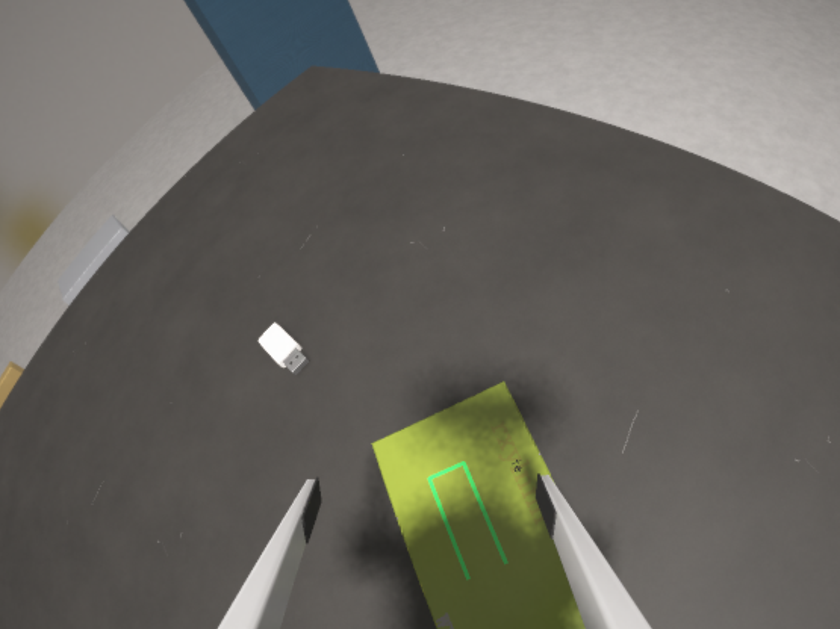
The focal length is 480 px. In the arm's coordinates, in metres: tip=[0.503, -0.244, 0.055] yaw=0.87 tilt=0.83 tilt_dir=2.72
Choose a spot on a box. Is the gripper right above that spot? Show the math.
Box: pixel (486, 552)
Going straight down, the gripper lands at: (469, 517)
Offset right in the picture ≈ 0.006 m
Offset up in the picture ≈ -0.015 m
Picture right, in the arm's axes = (cos(yaw), sin(yaw)) = (cos(0.87), sin(0.87)) = (0.645, 0.764)
Picture up, in the arm's axes = (-sin(yaw), cos(yaw)) = (-0.764, 0.645)
Move = offset right * picture right + offset up * picture up = 0.006 * (0.645, 0.764) + (-0.015) * (-0.764, 0.645) = (0.015, -0.005) m
Goal = tip + move = (0.503, -0.244) + (0.015, -0.005) = (0.518, -0.249) m
Length of the move = sqrt(0.015^2 + (-0.005)^2) = 0.016 m
Lined up (within 0.02 m)? 0.016 < 0.02, so yes
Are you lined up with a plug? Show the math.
Plug: pixel (283, 348)
Going straight down, the gripper lands at: (469, 517)
Offset right in the picture ≈ -0.112 m
Offset up in the picture ≈ 0.108 m
Picture right, in the arm's axes = (cos(yaw), sin(yaw)) = (cos(0.87), sin(0.87)) = (0.645, 0.764)
Picture up, in the arm's axes = (-sin(yaw), cos(yaw)) = (-0.764, 0.645)
Move = offset right * picture right + offset up * picture up = -0.112 * (0.645, 0.764) + 0.108 * (-0.764, 0.645) = (-0.155, -0.016) m
Goal = tip + move = (0.503, -0.244) + (-0.155, -0.016) = (0.348, -0.260) m
Length of the move = sqrt((-0.155)^2 + (-0.016)^2) = 0.156 m
Lined up (within 0.02 m)? 0.156 >= 0.02, so no
